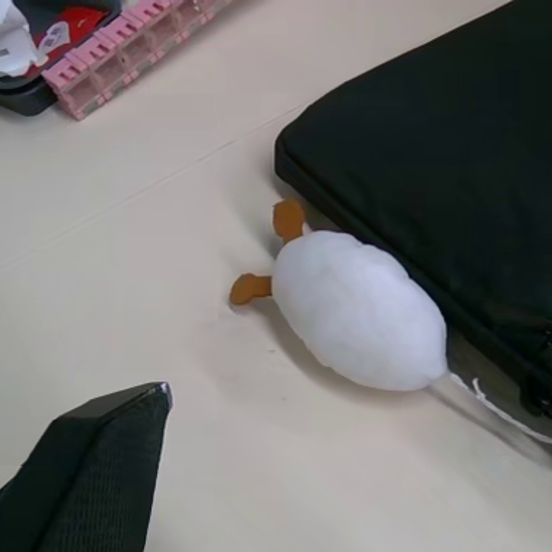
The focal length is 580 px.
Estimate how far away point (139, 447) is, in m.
0.087
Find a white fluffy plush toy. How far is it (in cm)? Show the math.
Location: (360, 309)
Endpoints: (275, 261), (446, 363)
Span in pixels = √((446 - 275)² + (363 - 261)²) = 199 px
True span ≈ 9.5 cm
Distance from the camera = focal length × true span / span in pixels = 580 × 9.5 / 199 = 27.7 cm
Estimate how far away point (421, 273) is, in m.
0.272
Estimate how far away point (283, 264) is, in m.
0.278
